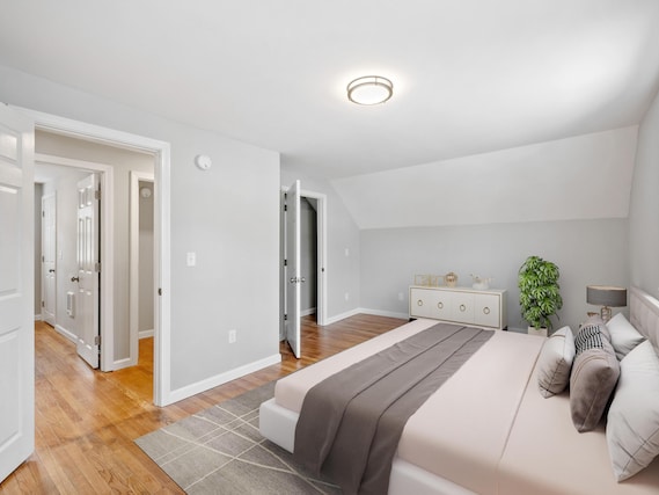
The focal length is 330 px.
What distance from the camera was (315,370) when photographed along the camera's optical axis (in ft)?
7.31

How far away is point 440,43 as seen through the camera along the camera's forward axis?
5.90 feet

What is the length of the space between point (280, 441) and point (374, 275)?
4.44 metres

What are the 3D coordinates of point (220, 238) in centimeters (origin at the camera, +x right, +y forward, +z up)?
(-105, 327, 9)

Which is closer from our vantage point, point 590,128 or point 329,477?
point 329,477

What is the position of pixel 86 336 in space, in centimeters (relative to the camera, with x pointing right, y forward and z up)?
(-273, 386, -101)

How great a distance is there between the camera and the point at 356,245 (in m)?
6.40

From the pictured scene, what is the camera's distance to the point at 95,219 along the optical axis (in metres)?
3.68

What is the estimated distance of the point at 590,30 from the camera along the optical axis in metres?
1.67

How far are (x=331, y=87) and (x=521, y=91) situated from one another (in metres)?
1.37

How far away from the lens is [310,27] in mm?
1684

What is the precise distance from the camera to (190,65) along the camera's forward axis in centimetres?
207

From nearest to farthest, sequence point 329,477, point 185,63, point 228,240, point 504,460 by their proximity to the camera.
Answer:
1. point 504,460
2. point 329,477
3. point 185,63
4. point 228,240

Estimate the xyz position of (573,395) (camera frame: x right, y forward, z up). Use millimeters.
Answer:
(1144, 1506, -693)

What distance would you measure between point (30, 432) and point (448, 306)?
4676 millimetres

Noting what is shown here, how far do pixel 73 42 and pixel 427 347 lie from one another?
2980 mm

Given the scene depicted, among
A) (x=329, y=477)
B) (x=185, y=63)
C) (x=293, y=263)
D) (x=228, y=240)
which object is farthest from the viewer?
(x=293, y=263)

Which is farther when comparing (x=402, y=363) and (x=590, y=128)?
(x=590, y=128)

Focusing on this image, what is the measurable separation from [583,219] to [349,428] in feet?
13.9

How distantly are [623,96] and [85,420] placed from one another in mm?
4777

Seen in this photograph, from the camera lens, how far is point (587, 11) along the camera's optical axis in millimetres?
1523

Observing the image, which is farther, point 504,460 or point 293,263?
point 293,263

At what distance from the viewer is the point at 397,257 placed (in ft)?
19.5
